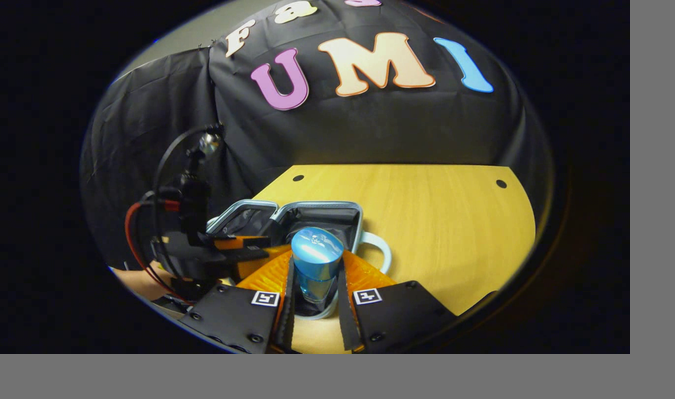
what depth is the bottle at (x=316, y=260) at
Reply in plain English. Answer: The camera is separated from the bottle at (x=316, y=260) by 95 millimetres.
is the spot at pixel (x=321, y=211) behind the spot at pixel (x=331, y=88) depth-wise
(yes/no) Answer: no
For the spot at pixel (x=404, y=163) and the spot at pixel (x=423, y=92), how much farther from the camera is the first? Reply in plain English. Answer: Behind the spot at pixel (x=423, y=92), at a greater camera distance, sits the spot at pixel (x=404, y=163), by 223 millimetres.
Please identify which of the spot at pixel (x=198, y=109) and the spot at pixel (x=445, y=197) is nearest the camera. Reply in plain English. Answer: Of the spot at pixel (x=198, y=109) and the spot at pixel (x=445, y=197), the camera is closer to the spot at pixel (x=445, y=197).
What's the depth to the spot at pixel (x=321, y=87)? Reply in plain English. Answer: The spot at pixel (x=321, y=87) lies at roughly 533 millimetres from the camera.
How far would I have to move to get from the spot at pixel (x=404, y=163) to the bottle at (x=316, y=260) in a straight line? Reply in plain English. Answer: The segment joining the spot at pixel (x=404, y=163) and the bottle at (x=316, y=260) has a length of 665 millimetres.
